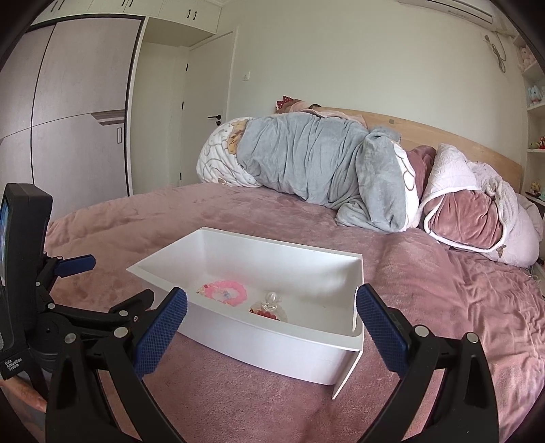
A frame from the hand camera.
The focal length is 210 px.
1. The spot at column 418, row 190 from the spot at column 166, row 177, distance, in mm?
around 2679 millimetres
2. What is the distance between the camera and the spot at column 224, row 75, in mm?
around 1692 millimetres
3. Give me the range from the camera to the spot at column 166, row 177. Measure in mm.
around 2427 millimetres
4. Depth estimate for the spot at column 281, row 329, please. Measure in mm.
around 164 millimetres
